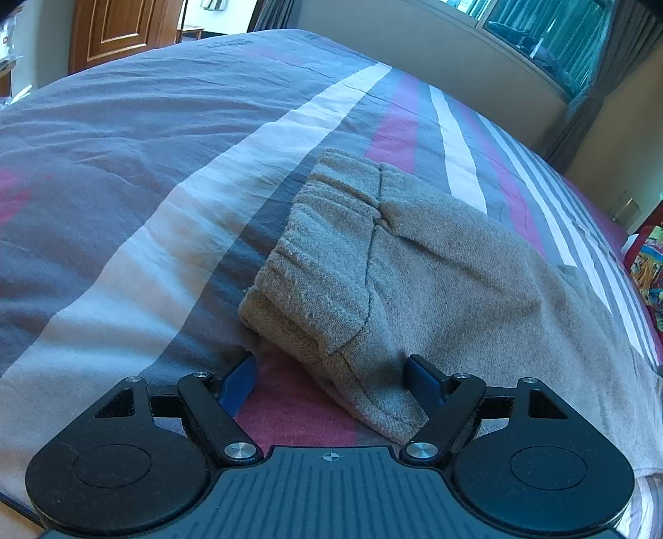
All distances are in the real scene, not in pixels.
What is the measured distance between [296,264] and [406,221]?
0.081m

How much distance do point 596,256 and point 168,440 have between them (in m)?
0.748

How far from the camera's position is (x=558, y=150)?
4.905 ft

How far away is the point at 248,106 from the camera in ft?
0.932

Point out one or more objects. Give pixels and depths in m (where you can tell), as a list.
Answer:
- wooden door (119, 33)
- ribbed waistband (315, 257): 0.127 m

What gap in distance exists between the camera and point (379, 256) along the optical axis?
0.507 feet

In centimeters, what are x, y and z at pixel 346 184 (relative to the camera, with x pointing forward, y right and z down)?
(17.6, 0.7, -6.0)

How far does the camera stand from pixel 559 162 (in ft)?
5.082

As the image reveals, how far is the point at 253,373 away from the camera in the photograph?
12.7cm

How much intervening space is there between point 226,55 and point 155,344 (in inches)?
19.58

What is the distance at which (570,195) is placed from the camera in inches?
31.99

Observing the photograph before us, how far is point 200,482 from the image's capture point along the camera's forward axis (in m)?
0.048

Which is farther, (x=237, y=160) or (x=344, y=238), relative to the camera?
(x=237, y=160)

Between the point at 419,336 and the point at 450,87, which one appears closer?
the point at 419,336

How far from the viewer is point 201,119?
0.784 ft

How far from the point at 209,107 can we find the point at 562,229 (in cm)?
59.5

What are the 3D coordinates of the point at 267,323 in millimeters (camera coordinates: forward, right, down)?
(124, -27, 15)

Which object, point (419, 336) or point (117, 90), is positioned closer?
point (419, 336)
